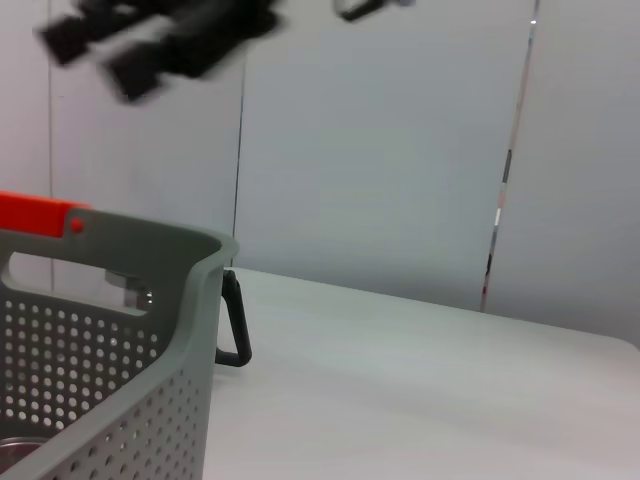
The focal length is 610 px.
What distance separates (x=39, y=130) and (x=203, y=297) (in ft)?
1.071

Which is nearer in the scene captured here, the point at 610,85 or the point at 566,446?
the point at 566,446

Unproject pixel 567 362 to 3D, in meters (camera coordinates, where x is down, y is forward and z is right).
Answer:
(0.139, 0.717, 0.296)

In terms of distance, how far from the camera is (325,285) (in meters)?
0.903

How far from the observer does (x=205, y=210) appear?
0.858 meters

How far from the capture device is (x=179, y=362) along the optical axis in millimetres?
273

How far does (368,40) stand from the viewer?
85.3 cm

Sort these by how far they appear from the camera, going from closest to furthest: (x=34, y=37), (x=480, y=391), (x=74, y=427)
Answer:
(x=74, y=427) → (x=34, y=37) → (x=480, y=391)

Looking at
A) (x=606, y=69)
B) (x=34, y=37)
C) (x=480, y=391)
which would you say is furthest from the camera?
(x=606, y=69)

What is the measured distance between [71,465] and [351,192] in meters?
0.722

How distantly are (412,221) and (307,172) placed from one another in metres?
0.173

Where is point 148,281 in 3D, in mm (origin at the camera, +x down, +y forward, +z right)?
(24, 383, -103)

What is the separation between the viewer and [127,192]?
0.671 meters

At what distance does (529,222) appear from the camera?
2.845 feet

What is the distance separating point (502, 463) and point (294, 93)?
58.7cm

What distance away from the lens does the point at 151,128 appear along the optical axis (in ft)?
2.290

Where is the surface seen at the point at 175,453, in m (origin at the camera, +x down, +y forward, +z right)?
(0.105, 0.308, -0.069)

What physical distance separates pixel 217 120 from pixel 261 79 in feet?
0.327

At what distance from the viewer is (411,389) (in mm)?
609

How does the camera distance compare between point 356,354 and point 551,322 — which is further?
point 551,322

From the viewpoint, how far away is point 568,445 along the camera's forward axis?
537 millimetres

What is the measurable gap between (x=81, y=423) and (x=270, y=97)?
2.416 feet

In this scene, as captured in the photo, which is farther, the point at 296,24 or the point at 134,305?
the point at 296,24
